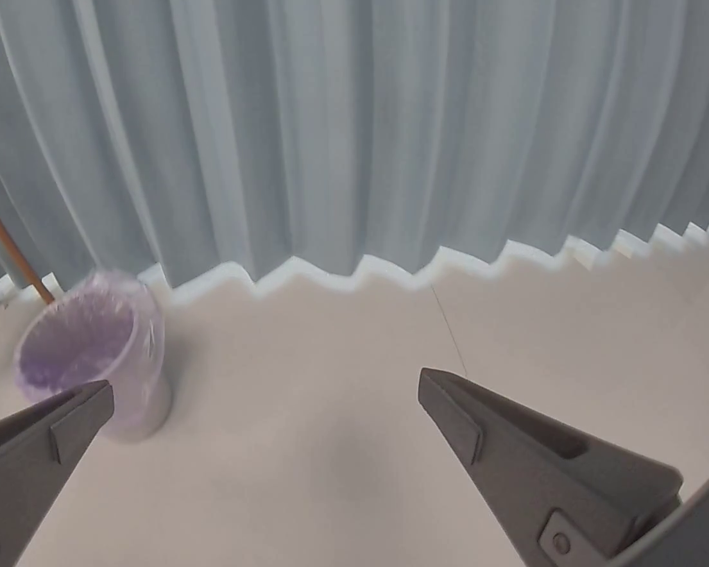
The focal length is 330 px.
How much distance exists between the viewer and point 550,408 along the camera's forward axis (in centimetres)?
62.9

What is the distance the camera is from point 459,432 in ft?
0.300

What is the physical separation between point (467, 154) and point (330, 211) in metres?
0.319

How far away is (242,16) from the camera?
0.414 meters

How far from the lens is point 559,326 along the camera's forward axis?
0.767 meters

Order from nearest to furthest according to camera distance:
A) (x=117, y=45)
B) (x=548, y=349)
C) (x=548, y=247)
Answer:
(x=117, y=45), (x=548, y=349), (x=548, y=247)

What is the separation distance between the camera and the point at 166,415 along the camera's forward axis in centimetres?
57.4

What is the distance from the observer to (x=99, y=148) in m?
0.543

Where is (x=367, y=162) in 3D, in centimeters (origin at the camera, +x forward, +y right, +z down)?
(64.4, 3.2, -23.9)

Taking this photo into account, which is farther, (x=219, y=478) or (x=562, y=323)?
(x=562, y=323)

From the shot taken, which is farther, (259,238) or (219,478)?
(259,238)

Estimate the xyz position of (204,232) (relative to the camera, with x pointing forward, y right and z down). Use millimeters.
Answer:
(748, -365, -119)

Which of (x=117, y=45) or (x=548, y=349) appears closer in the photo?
(x=117, y=45)

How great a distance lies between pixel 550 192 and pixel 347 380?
0.641 m

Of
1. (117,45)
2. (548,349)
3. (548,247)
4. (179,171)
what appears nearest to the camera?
(117,45)

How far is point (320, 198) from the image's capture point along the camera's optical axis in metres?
0.695

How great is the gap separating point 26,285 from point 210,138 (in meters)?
0.785

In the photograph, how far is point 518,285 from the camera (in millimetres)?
858

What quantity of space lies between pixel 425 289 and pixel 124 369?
0.681m

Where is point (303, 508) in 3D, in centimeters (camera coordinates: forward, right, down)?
(49.6, -6.3, 36.9)

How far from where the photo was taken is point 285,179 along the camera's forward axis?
70.2 cm

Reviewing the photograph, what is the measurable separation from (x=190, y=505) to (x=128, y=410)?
20.1cm

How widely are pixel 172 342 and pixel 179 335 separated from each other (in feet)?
0.075
